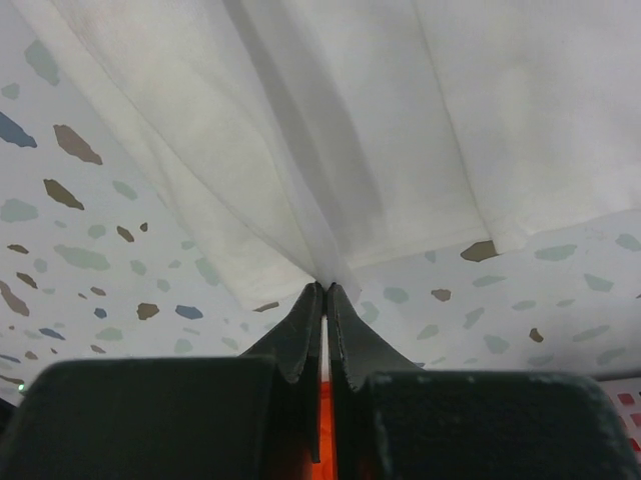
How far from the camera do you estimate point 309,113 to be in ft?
0.48

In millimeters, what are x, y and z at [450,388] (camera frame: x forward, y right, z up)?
(32, 10, -12)

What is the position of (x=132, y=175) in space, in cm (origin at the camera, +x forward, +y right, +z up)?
(17.0, -8.5, 3.1)

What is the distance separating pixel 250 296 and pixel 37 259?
117 millimetres

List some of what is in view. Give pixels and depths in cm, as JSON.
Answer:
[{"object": "cloth", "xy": [331, 131], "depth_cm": 15.1}]

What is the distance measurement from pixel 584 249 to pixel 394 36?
5.11 inches

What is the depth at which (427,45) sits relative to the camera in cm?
12.9

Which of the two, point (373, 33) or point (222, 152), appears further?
point (222, 152)

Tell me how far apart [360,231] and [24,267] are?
186 mm

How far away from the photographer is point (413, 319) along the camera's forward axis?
219 millimetres

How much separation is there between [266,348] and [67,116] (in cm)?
13.6

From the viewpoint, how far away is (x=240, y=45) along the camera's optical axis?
0.13 m

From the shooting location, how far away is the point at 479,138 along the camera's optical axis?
0.485 feet

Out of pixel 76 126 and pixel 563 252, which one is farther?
pixel 563 252

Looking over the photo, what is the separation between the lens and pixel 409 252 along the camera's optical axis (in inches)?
7.39

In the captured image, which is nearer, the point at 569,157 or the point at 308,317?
the point at 308,317

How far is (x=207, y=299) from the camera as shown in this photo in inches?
8.69

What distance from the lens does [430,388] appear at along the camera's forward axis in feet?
0.11
